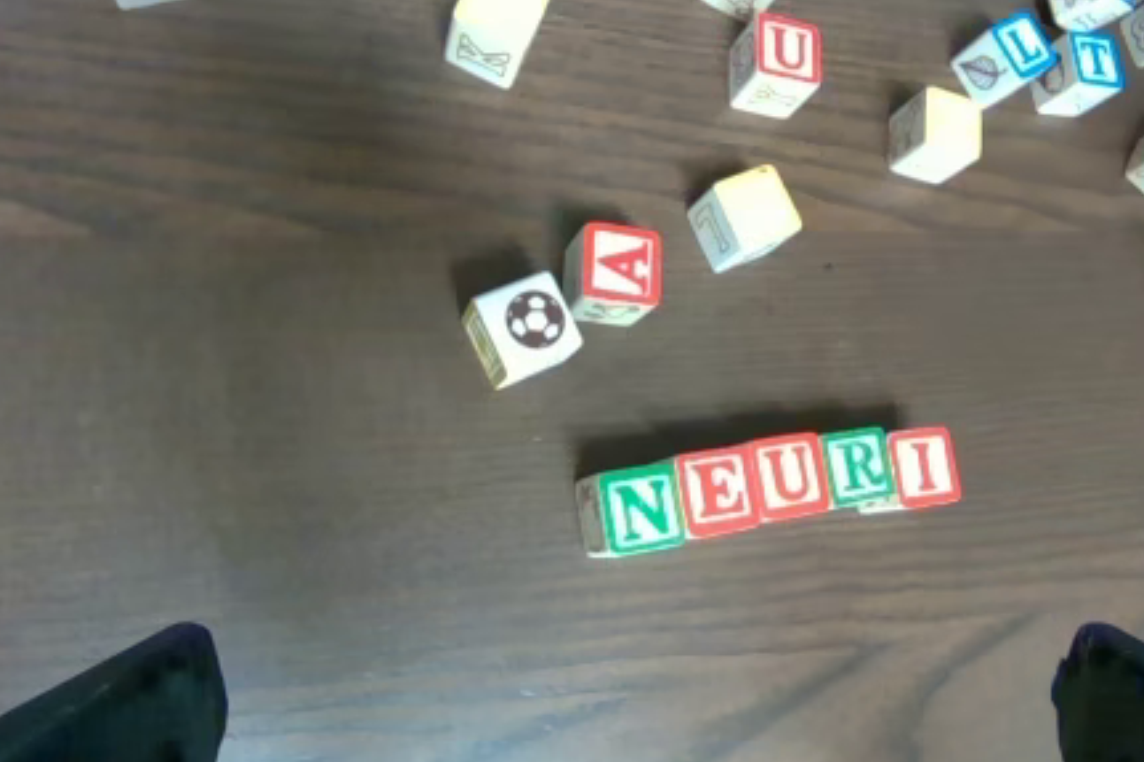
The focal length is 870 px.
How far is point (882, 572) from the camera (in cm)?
36.2
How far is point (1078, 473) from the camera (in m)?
0.407
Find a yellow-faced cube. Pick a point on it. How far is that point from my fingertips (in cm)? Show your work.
Where the fingertips would meet: pixel (624, 676), depth ≈ 9.5 cm
Yellow-faced cube: pixel (935, 120), depth ≈ 38.5 cm
Forward = object depth - fingertip depth = 38.5 - 9.5 = 29.0 cm
Right of the fingertips ≈ 13.6 cm
Down from the fingertips ≈ -14.6 cm
Straight-line distance = √(forward² + right² + down²) = √(29.0² + 13.6² + (-14.6)²) = 35.2 cm
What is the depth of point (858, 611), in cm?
35.4
